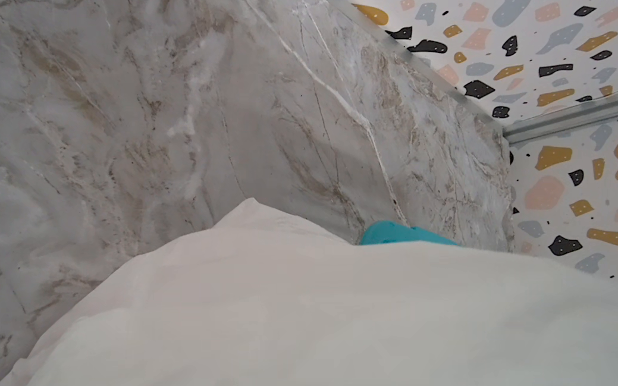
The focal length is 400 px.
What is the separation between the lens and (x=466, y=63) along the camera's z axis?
672mm

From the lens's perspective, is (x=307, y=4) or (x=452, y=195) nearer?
(x=307, y=4)

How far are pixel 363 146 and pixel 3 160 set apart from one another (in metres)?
0.360

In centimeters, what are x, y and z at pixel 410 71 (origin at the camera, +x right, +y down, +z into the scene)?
(12.7, -14.8, 58.2)

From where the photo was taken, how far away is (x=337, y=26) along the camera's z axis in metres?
0.475

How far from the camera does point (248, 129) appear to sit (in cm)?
35.2

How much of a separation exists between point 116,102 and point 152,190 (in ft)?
0.204

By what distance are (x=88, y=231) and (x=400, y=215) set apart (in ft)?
1.206

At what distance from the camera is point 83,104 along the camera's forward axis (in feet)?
0.808

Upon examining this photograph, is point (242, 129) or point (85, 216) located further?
point (242, 129)

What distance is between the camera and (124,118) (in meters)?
0.266

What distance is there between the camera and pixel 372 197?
471mm

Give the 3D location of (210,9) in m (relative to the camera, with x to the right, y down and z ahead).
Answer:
(-0.087, -0.146, 0.343)

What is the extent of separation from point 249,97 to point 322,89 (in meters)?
0.105

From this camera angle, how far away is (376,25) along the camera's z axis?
22.14 inches

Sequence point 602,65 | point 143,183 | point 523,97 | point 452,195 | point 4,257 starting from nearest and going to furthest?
point 4,257 → point 143,183 → point 452,195 → point 602,65 → point 523,97

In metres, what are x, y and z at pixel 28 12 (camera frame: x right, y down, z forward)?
(-0.177, -0.107, 0.230)

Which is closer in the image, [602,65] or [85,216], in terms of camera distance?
[85,216]

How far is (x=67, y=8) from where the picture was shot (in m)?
0.249

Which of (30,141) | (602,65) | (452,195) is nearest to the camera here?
(30,141)

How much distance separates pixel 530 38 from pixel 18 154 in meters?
0.642

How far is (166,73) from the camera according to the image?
299 mm

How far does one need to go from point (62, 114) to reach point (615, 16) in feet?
2.150
